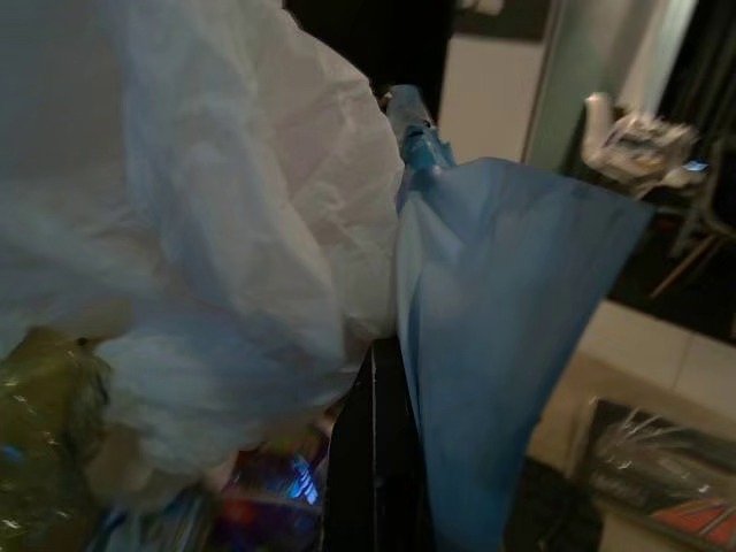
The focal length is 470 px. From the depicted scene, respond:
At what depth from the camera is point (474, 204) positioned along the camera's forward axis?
3.41 inches

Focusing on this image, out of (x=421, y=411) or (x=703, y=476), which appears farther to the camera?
(x=703, y=476)

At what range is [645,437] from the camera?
407 mm

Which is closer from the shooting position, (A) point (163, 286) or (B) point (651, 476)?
(A) point (163, 286)

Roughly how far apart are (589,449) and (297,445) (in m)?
0.26

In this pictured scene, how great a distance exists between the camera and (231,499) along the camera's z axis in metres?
0.27

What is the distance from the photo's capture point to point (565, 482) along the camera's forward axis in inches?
13.84

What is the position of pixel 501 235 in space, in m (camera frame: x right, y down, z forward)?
(0.023, -0.005, 0.078)

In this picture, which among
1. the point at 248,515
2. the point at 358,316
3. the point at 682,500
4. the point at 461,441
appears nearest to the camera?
the point at 461,441

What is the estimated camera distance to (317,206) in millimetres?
99

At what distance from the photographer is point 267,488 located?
10.89 inches

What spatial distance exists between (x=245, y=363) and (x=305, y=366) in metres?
0.01

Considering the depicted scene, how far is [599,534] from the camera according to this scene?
312 mm

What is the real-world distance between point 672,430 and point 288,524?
1.172 feet

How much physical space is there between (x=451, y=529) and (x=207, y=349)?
0.06 metres

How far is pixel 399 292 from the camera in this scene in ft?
0.26

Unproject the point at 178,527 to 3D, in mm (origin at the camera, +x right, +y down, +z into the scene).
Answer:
(-100, 141, 246)
